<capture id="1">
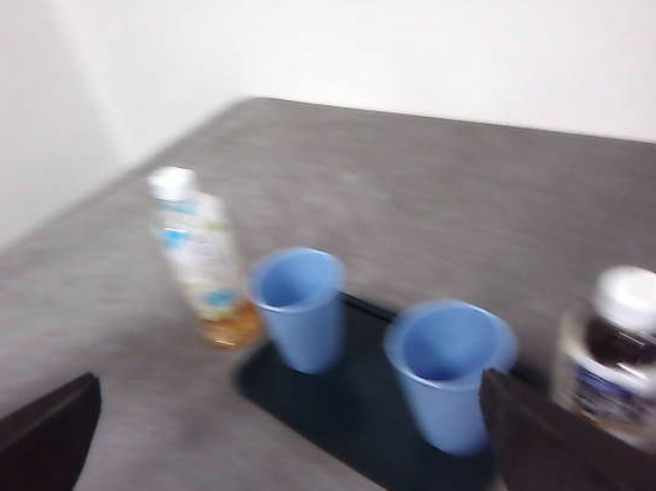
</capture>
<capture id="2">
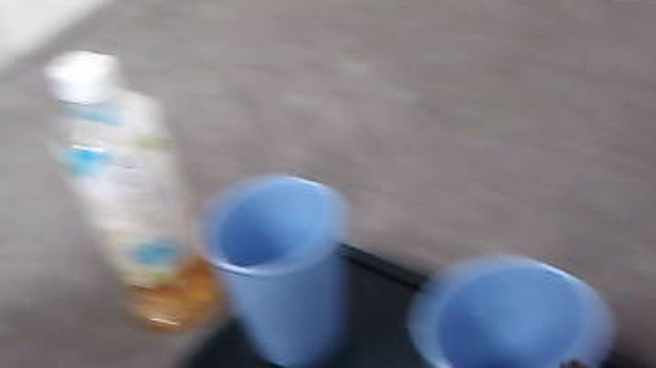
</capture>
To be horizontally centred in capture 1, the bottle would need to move right.
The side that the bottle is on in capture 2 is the left.
